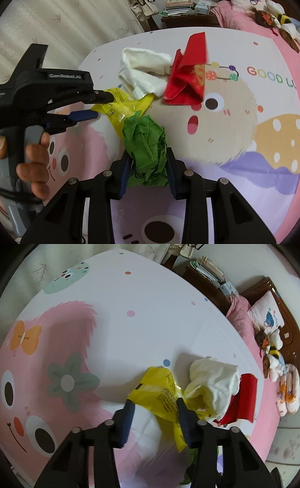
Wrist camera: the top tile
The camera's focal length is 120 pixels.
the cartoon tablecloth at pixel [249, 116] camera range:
11 cm
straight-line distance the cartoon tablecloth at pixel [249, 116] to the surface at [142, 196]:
16 cm
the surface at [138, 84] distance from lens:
15 cm
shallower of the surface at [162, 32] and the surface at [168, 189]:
the surface at [168, 189]
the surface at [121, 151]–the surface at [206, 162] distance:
11 cm
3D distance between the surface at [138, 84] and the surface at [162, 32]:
22 cm
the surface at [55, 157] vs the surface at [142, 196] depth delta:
11 cm
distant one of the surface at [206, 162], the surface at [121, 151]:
the surface at [121, 151]
